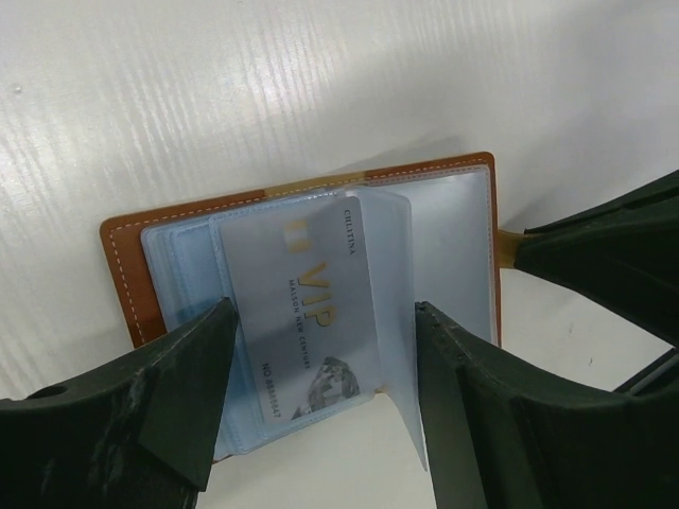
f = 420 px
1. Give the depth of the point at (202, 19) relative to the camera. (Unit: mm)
141
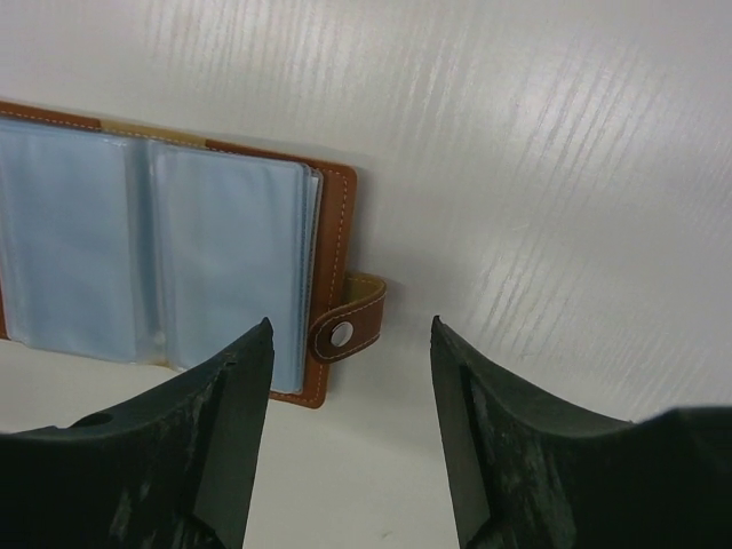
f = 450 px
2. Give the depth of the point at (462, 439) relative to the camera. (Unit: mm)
102
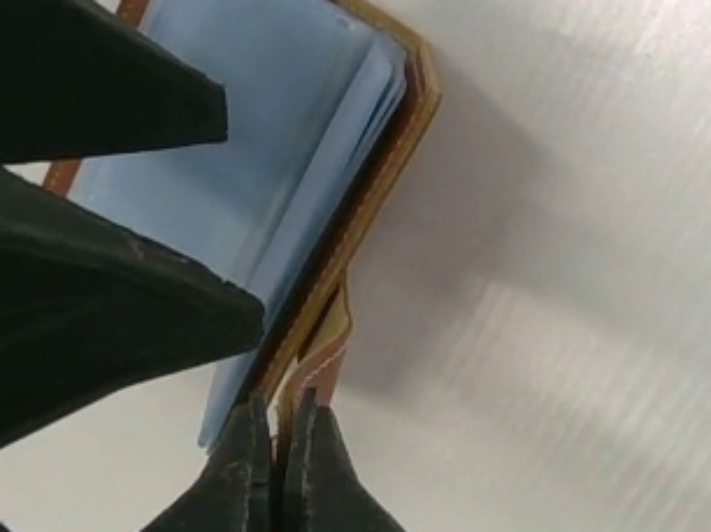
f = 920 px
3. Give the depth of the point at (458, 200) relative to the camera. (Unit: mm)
236
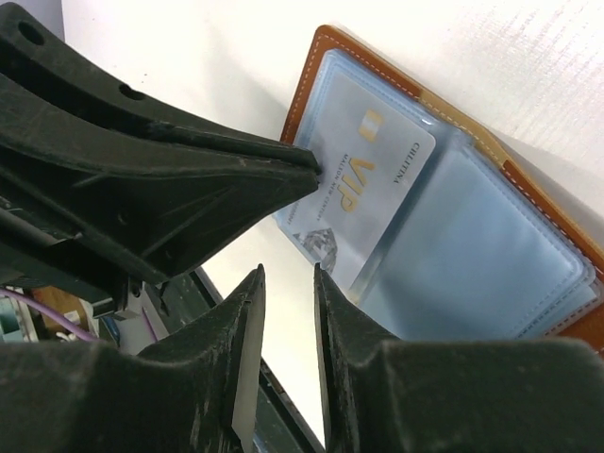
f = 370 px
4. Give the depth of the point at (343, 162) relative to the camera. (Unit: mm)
158
